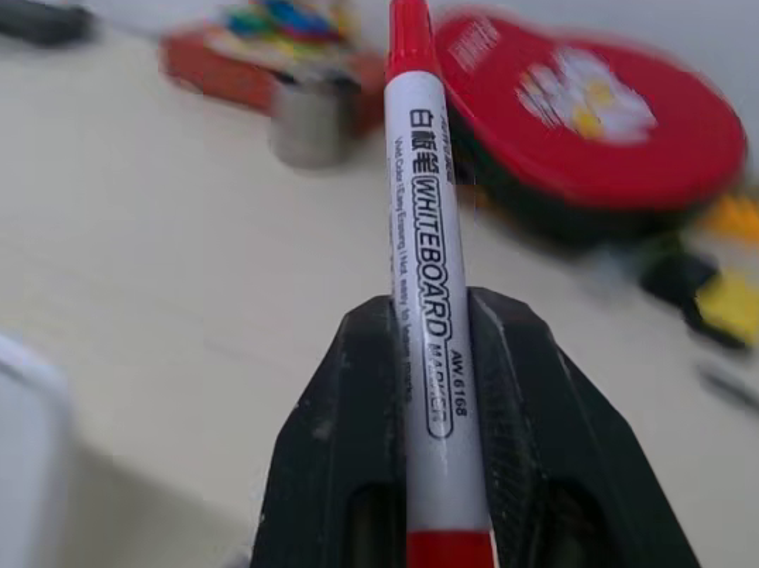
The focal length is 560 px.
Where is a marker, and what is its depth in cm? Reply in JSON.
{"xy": [447, 519], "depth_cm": 7.5}
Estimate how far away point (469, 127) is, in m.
0.40
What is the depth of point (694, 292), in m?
0.39
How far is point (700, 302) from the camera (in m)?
0.38
